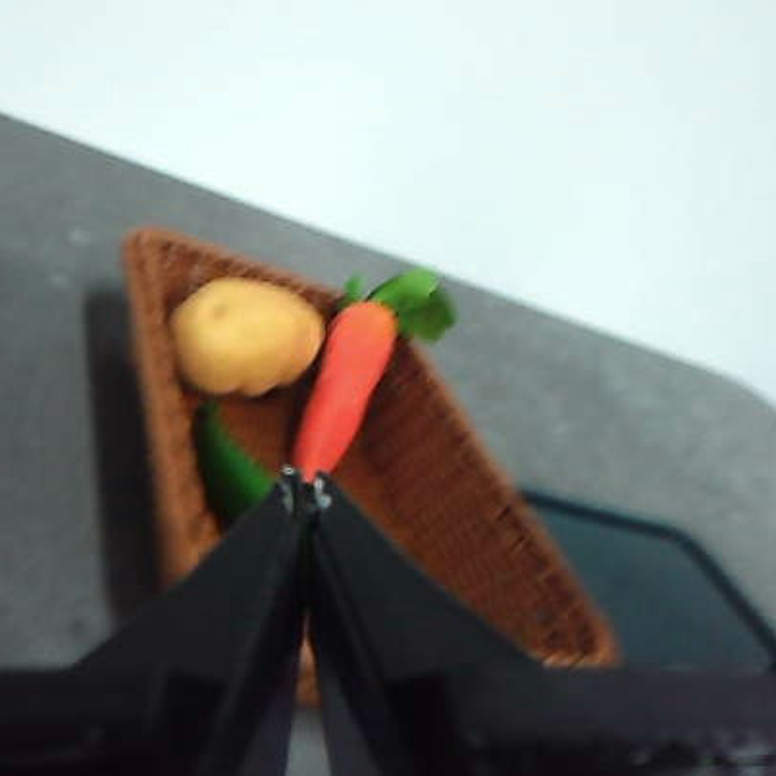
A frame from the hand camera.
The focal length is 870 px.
In this photo, the way the orange carrot must go, left or right, to reach the green pepper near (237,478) is left.
Left/right direction to push the green pepper to the brown wicker basket near (416,468): right.
Carrying the brown wicker basket near (416,468) to the tan potato means a horizontal move to the left in the frame.
The answer for where the orange carrot is vertically in the image relative to the brown wicker basket near (416,468) is up.
